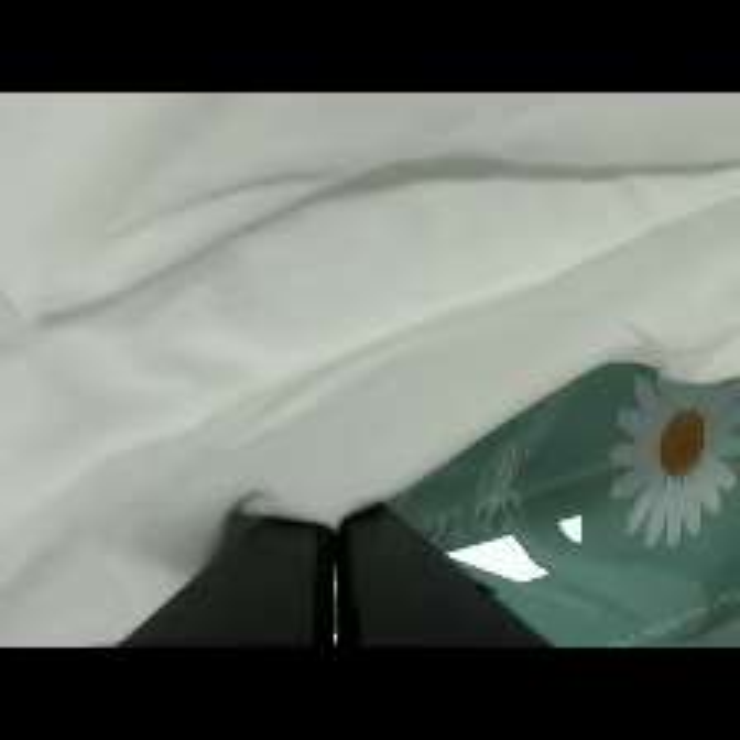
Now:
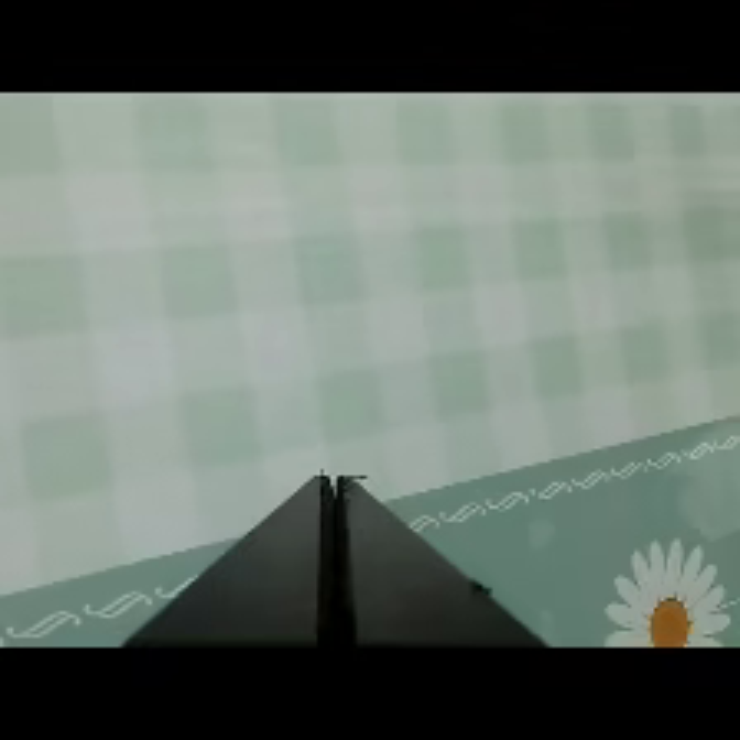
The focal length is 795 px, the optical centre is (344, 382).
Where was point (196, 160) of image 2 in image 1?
out of view
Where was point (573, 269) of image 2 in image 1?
out of view
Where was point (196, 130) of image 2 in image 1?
out of view
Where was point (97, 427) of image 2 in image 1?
out of view
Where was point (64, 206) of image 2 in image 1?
out of view
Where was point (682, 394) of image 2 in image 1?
out of view
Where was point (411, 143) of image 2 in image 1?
out of view
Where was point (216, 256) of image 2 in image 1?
out of view
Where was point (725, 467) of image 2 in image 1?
out of view
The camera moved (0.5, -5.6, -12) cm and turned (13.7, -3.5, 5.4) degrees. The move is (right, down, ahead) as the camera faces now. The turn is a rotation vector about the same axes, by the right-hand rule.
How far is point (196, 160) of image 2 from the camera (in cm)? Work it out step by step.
Match in image 1: out of view, so can't triangulate
Depth ≈ 42.6 cm
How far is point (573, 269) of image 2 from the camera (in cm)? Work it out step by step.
Match in image 1: out of view, so can't triangulate
Depth ≈ 53.8 cm
